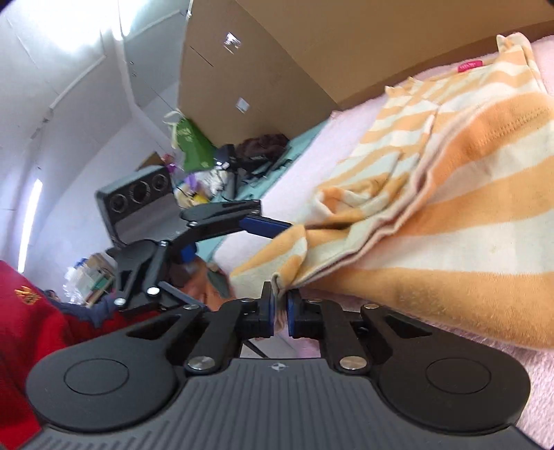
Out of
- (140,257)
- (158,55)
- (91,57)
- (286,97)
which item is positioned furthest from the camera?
(158,55)

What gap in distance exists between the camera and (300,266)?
0.153m

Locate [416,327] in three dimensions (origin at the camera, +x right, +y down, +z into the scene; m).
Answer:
(0.043, 0.033, 0.068)

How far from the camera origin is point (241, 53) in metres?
0.586

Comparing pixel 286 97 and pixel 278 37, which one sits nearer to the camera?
pixel 278 37

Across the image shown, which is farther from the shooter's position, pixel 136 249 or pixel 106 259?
pixel 106 259

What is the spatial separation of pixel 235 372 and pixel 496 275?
4.38 inches

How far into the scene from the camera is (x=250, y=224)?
24.0 centimetres

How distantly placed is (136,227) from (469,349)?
10.52 inches

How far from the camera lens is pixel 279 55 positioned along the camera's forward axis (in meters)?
0.519

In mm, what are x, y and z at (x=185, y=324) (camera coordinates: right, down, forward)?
(-31, 33, 76)

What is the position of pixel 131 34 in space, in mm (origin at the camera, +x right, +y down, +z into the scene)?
(-942, -1204, 1091)

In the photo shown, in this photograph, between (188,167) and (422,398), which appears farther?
(188,167)

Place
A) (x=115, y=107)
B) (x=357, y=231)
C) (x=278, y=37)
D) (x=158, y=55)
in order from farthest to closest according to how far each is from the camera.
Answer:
(x=115, y=107)
(x=158, y=55)
(x=278, y=37)
(x=357, y=231)

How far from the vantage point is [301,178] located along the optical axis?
1.400 ft

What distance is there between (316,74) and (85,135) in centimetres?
223.3

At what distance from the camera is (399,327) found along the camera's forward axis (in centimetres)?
7.3

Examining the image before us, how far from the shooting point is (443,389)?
3.9 centimetres

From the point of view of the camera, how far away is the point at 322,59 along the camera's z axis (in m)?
0.424

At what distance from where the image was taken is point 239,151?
85.5 cm

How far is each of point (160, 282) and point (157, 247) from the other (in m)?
0.049

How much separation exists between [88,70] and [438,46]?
1873 mm

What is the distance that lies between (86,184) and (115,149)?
1.570 feet
